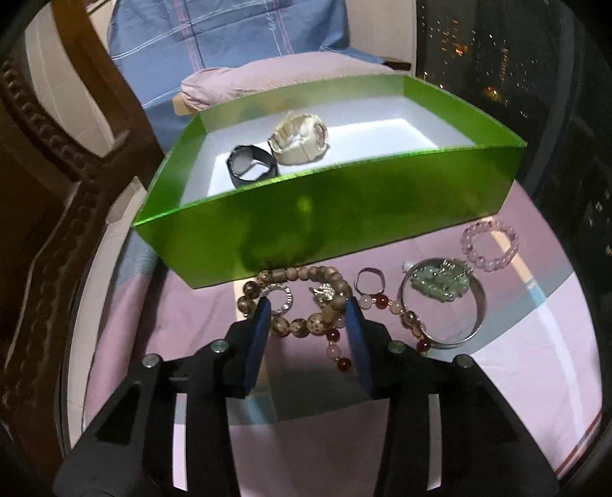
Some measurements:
The spot at pixel x=189, y=125: less than 100mm from camera?
no
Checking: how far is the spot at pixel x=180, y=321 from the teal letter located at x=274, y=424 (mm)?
The camera can't see the teal letter from here.
